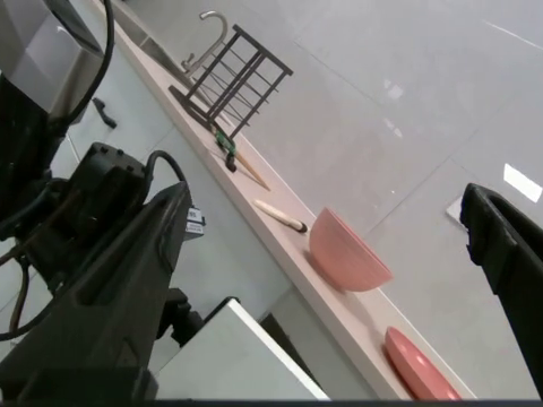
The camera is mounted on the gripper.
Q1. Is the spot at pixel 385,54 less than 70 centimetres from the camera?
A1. No.

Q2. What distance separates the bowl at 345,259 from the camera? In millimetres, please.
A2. 502

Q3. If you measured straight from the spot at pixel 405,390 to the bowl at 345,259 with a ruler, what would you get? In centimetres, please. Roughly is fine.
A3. 18

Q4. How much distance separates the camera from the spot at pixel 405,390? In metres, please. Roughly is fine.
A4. 0.38

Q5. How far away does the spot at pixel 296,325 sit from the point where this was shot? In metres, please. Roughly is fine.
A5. 0.45

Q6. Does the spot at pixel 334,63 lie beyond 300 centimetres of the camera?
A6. No.

